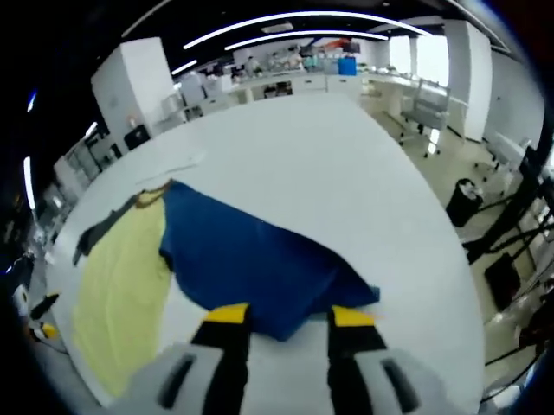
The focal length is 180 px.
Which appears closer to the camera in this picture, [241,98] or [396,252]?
[396,252]

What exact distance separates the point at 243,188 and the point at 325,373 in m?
0.271

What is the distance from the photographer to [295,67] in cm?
382.9

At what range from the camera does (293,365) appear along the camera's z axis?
119mm

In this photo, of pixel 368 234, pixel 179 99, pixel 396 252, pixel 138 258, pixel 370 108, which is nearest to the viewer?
pixel 396 252

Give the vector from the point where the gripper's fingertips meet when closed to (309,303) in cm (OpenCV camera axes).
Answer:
(1.0, 1.7, 2.0)

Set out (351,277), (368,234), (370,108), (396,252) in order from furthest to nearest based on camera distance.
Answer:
(370,108) > (368,234) > (396,252) > (351,277)

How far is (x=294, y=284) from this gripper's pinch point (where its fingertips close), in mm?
38

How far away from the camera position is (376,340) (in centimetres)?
6.6

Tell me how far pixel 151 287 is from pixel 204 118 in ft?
2.940

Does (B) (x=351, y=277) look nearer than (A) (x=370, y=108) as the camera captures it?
Yes

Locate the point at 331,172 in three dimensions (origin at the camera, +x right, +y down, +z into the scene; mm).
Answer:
(74, -79, 275)

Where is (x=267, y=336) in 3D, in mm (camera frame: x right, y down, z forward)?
(-17, 104, 140)

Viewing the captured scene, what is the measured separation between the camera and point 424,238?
17.2cm

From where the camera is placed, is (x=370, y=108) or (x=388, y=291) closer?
(x=388, y=291)

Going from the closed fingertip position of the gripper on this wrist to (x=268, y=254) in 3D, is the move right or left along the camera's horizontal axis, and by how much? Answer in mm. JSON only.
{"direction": "left", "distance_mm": 29}

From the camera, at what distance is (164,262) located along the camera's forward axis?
201 mm

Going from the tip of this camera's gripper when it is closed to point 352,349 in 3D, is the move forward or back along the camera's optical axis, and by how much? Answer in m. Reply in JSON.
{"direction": "back", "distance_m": 0.066}

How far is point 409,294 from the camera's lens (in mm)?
137

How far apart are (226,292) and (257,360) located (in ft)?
0.254

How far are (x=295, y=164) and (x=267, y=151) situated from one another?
0.089 metres

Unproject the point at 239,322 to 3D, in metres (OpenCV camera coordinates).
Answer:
(-0.024, 0.054, 0.083)

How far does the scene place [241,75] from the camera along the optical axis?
385.9 centimetres

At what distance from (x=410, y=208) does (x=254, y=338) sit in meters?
0.240

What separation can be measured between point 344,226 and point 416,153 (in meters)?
2.100

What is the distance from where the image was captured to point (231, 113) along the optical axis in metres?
0.675

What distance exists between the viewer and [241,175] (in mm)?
310
